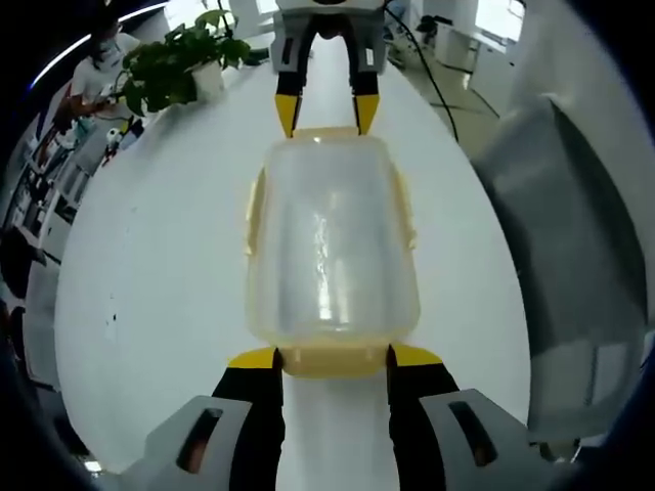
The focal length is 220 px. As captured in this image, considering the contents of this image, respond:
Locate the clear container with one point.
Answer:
[334,252]

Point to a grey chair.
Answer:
[573,298]

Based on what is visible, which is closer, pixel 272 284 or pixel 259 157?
pixel 272 284

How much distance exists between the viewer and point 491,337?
0.173 meters

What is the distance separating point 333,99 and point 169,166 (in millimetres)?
351

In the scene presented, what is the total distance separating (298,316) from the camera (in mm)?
182

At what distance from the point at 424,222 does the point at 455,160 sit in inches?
5.40

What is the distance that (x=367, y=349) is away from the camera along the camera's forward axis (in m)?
0.108

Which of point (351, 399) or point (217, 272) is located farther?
point (217, 272)

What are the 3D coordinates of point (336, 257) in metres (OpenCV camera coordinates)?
(0.003, 0.010, 0.204)

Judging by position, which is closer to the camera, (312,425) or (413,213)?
(312,425)

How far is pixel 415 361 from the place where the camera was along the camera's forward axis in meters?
0.083

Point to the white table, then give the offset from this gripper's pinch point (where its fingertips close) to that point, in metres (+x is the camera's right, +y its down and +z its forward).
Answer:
(153, 286), offset (-0.247, 0.006, 0.096)

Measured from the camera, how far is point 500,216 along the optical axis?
25.0 cm

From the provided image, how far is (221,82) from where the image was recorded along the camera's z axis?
0.383 m

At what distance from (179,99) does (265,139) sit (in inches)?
13.89

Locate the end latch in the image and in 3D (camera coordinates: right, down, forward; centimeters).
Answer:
[334,361], at (0.1, 6.3, 10.6)

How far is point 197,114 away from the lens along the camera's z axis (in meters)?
0.401

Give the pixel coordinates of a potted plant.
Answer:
(179, 61)

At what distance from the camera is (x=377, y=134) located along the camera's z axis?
299 millimetres

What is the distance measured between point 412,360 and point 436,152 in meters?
0.299

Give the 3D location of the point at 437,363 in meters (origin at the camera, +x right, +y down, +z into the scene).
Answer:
(0.046, 0.052, 0.077)
